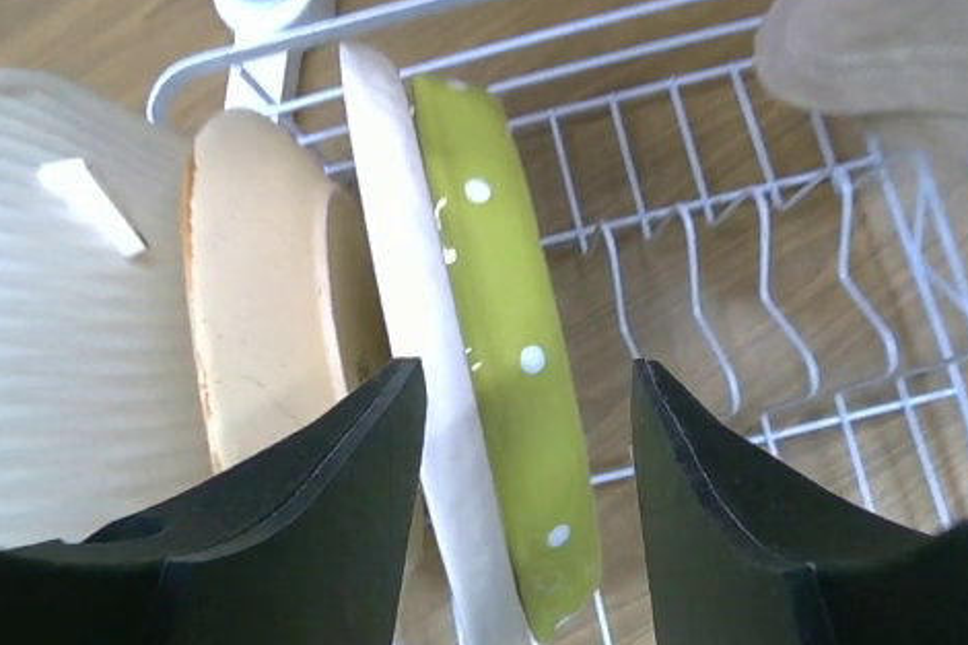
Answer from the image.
Question: Which side border of the image, left or right, has more space between it and the dish rack at pixel (x=863, y=301)?
Answer: Left.

Question: To drag the dish rack at pixel (x=863, y=301) toward the middle of the image, which side of it do you hold, left or right?
Answer: Left.

